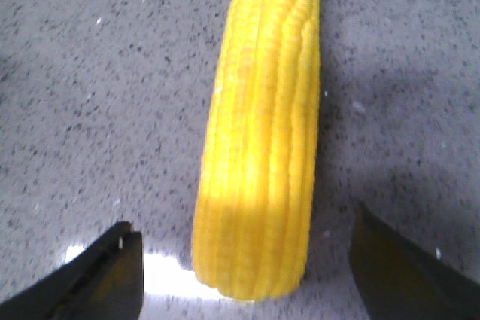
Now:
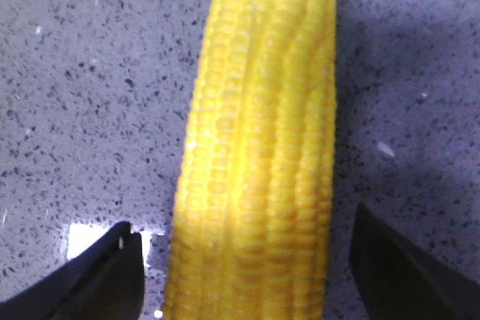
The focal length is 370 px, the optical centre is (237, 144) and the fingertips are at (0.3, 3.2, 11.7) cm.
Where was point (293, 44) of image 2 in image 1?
[290, 16]
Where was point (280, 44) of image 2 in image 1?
[281, 15]
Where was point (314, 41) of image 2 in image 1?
[304, 16]
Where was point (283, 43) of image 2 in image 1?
[283, 15]
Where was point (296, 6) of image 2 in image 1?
out of view
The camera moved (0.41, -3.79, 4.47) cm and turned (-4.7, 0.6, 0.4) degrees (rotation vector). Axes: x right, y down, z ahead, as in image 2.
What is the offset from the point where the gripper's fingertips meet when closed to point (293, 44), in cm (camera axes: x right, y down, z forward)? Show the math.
Match in image 1: (290, 16)
Lens distortion: small
Corrected for the turn = (290, 16) rotated by (4.7, -0.6, -0.4) degrees = (287, -19)
Disparity in y = -19 - 44 = -63 px
Pixels from centre = -19 - 144 = -163 px
Depth = (focal length * move down - pixels from centre * move ahead) / disparity = (370 * (-3.79) - (-163) * 4.47) / (-63) = (-1402.3 - (-728.61)) / (-63) = -673.69 / (-63) = 10.7 cm
Right of the camera = (x - centre x) * depth / focal length = (293 - 237) * 10.7 / 370 = 1.6 cm
Down from the camera = (y - centre y) * depth / focal length = (44 - 144) * 10.7 / 370 = -2.9 cm
Offset = (right, down, depth) - fingertips = (1.6, -2.9, 10.7) - (0.3, 3.2, 11.7) = (1.3, -6.1, -1.0) cm
If I closed now, would that point be between the fingertips? no
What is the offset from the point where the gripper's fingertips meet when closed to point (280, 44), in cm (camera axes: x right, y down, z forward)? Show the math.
Match in image 1: (281, 15)
Lens distortion: small
Corrected for the turn = (281, 15) rotated by (4.7, -0.6, -0.4) degrees = (277, -20)
Disparity in y = -20 - 44 = -64 px
Pixels from centre = -20 - 144 = -164 px
Depth = (focal length * move down - pixels from centre * move ahead) / disparity = (370 * (-3.79) - (-164) * 4.47) / (-64) = (-1402.3 - (-733.08)) / (-64) = -669.22 / (-64) = 10.5 cm
Right of the camera = (x - centre x) * depth / focal length = (280 - 237) * 10.5 / 370 = 1.2 cm
Down from the camera = (y - centre y) * depth / focal length = (44 - 144) * 10.5 / 370 = -2.8 cm
Offset = (right, down, depth) - fingertips = (1.2, -2.8, 10.5) - (0.3, 3.2, 11.7) = (0.9, -6.0, -1.2) cm
If I closed now, would that point be between the fingertips? no
